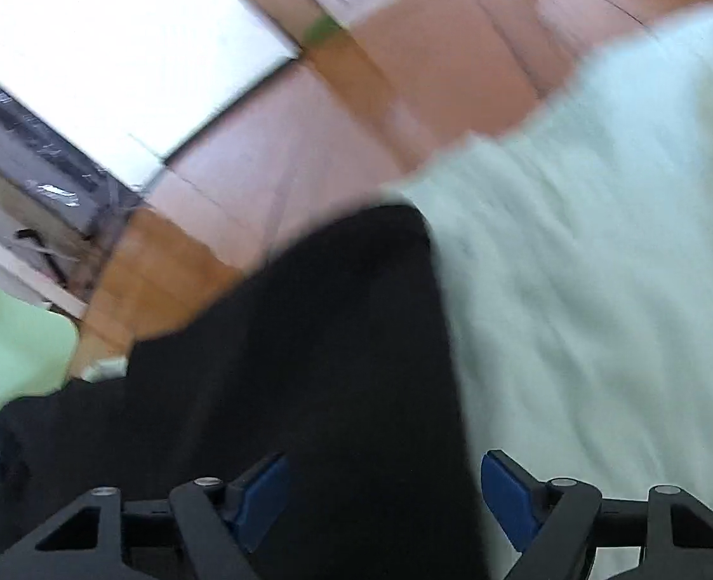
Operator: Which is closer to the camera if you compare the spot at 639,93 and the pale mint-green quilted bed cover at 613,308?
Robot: pale mint-green quilted bed cover at 613,308
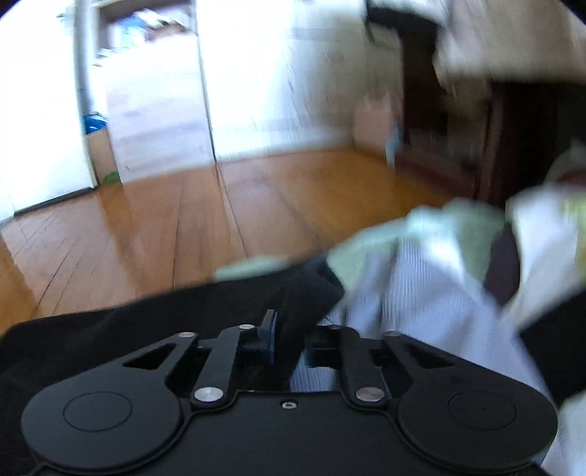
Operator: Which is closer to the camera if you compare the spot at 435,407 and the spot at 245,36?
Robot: spot at 435,407
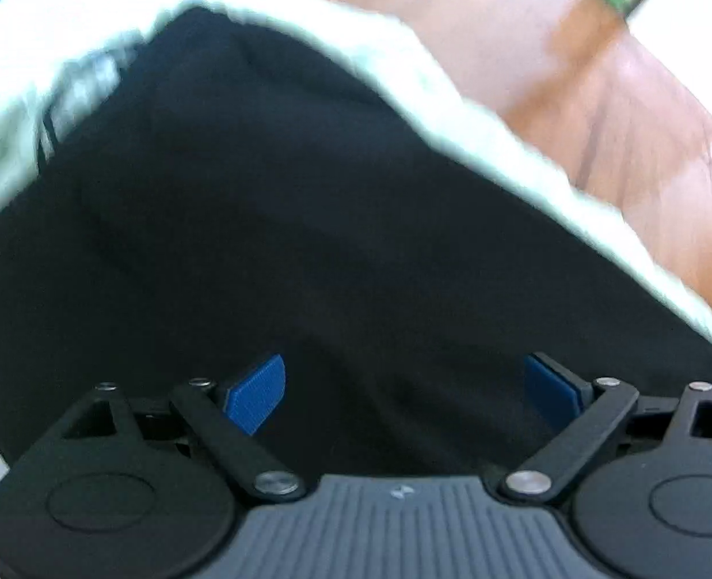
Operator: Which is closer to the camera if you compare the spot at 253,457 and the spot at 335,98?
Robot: spot at 253,457
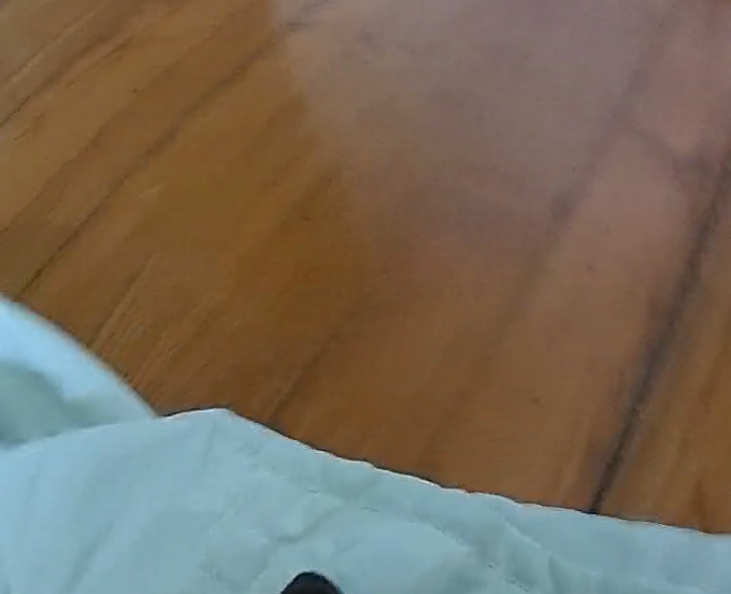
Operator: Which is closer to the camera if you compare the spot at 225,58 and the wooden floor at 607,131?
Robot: wooden floor at 607,131
